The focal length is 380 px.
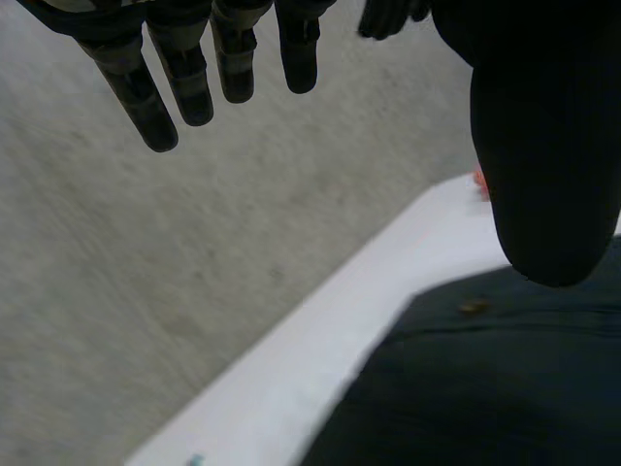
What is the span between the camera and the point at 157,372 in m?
0.569

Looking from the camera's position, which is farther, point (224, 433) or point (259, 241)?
point (259, 241)

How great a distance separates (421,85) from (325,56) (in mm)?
271

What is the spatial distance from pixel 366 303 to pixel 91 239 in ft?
1.326

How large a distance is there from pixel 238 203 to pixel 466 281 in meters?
0.400

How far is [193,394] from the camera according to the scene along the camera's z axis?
0.590 meters

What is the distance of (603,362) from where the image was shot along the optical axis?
234mm

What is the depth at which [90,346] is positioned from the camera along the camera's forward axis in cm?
53.2

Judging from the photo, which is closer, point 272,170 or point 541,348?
point 541,348

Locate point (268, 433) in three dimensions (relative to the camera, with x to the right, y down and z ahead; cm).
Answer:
(-4.4, 19.9, 38.3)

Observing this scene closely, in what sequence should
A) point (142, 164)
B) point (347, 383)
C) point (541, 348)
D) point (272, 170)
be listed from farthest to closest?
point (272, 170) → point (142, 164) → point (347, 383) → point (541, 348)

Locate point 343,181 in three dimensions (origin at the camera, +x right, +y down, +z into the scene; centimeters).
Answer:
(6.4, -11.2, 77.6)

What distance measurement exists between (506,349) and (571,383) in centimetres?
5.6

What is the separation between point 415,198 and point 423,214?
14.2 cm

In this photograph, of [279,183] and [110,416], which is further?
[279,183]

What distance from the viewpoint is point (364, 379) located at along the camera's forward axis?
364 mm

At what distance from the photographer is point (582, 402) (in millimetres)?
216

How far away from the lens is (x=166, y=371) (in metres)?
0.574

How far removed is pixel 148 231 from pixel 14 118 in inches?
9.13

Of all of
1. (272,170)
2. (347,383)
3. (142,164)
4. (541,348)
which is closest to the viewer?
(541,348)

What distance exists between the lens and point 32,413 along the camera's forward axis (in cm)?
49.2

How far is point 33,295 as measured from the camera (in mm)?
507

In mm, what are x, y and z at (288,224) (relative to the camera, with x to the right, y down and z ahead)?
(-42, -21, 704)
